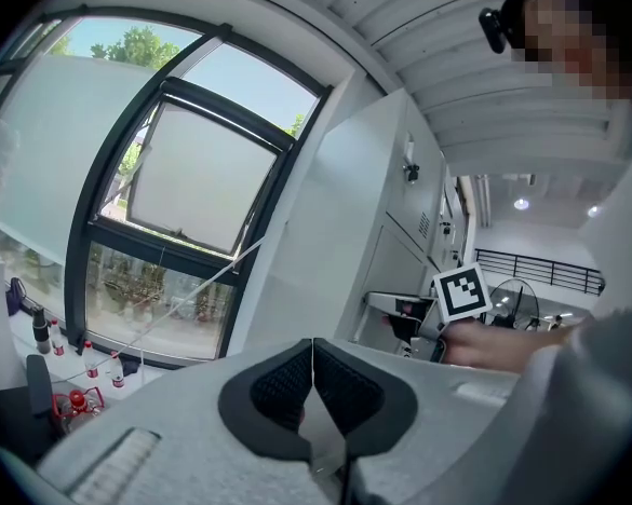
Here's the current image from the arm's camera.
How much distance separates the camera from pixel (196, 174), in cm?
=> About 74.7 centimetres.
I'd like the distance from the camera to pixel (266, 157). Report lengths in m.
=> About 0.916 metres.
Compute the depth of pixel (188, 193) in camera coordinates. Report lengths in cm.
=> About 74.8 centimetres.
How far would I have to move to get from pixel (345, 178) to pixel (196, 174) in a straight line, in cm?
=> About 84.9 centimetres.
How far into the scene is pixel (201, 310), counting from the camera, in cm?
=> About 80.4 centimetres.
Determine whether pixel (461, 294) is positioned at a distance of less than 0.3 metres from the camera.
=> Yes.
